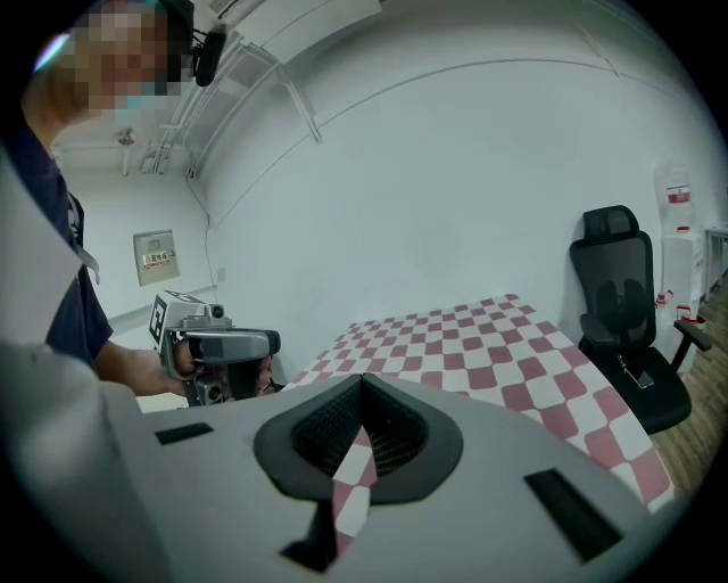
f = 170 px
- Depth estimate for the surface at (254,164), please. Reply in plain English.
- The surface at (254,164) has a depth from the camera of 114.7 cm.
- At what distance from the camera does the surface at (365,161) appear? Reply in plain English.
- Relative to the camera, the surface at (365,161) sits at a depth of 84.8 cm.
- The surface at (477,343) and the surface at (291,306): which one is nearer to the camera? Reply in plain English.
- The surface at (477,343) and the surface at (291,306) differ in depth, and the closer of them is the surface at (477,343).
